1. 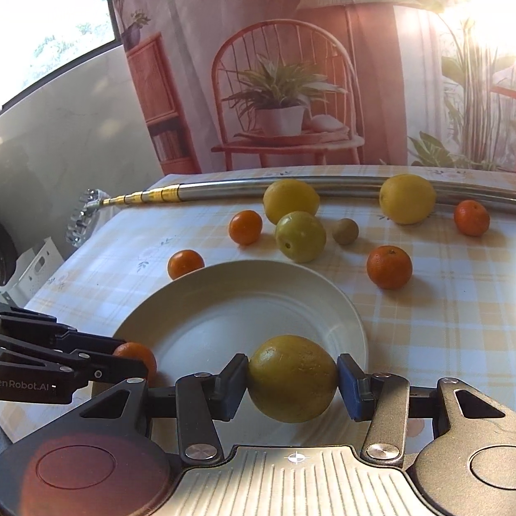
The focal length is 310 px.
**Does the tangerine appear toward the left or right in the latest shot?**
Right

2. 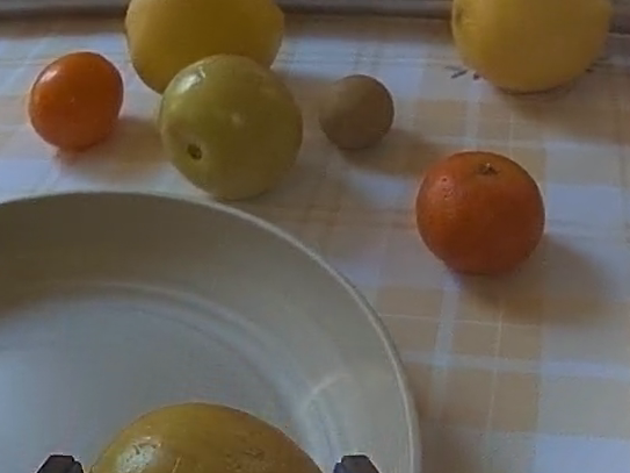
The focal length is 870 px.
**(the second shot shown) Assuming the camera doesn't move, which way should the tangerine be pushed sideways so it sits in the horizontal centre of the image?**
Left

